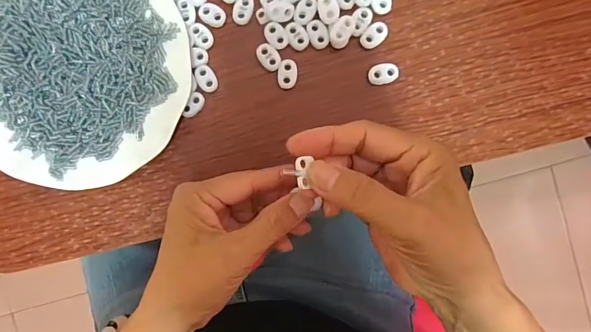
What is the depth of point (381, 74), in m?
0.316
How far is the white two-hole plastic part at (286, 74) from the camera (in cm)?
32.2
